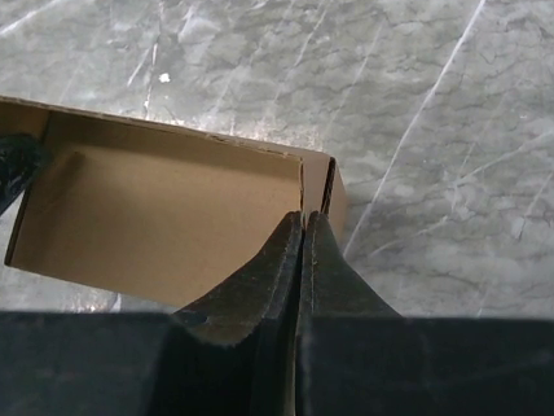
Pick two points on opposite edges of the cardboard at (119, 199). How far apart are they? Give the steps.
True size ≈ 6.0 cm
Edges: (104, 288), (134, 119)
Size in the image = √((134 − 104)² + (288 − 119)²) = 172 px
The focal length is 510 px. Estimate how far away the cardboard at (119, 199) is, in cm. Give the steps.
Distance from the camera = focal length × true size / size in the image = 510 × 6.0 / 172 = 17.8 cm
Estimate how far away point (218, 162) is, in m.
0.18
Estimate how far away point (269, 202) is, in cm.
17.3
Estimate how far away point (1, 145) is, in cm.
15.8
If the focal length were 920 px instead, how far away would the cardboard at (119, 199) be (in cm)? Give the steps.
Distance from the camera = focal length × true size / size in the image = 920 × 6.0 / 172 = 32.1 cm
